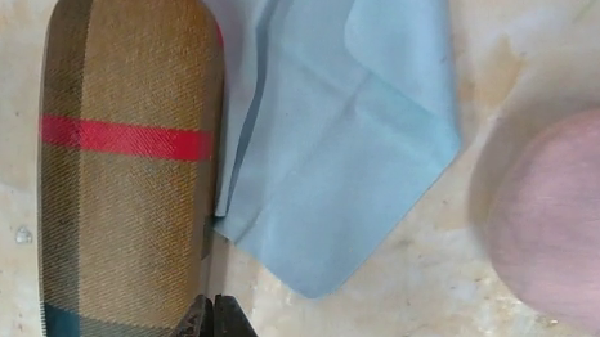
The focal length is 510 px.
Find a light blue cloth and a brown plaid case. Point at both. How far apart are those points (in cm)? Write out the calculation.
Light blue cloth: at (330, 12), depth ≈ 16.7 cm
Brown plaid case: at (133, 64), depth ≈ 15.6 cm
Offset in the image plane ≈ 6.7 cm
Depth offset = 16.7 - 15.6 = 1.1 cm
Total distance = √(offset in the image plane² + depth offset²) = √(6.7² + 1.1²) = 6.8 cm
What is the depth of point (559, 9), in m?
0.148
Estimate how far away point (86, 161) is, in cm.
16.5
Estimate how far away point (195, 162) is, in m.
0.164
